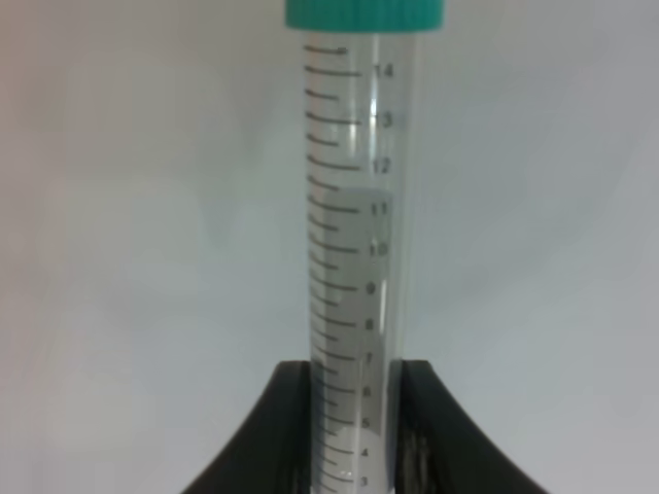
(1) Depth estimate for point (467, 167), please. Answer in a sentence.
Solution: In camera coordinates, point (467, 167) has a depth of 24 cm.
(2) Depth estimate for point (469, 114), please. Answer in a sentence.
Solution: In camera coordinates, point (469, 114) has a depth of 23 cm.
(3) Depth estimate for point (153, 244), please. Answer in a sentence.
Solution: In camera coordinates, point (153, 244) has a depth of 24 cm.
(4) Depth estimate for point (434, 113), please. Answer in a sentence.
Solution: In camera coordinates, point (434, 113) has a depth of 23 cm.
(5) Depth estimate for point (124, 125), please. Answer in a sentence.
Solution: In camera coordinates, point (124, 125) has a depth of 23 cm.
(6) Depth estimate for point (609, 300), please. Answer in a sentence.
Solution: In camera coordinates, point (609, 300) has a depth of 25 cm.
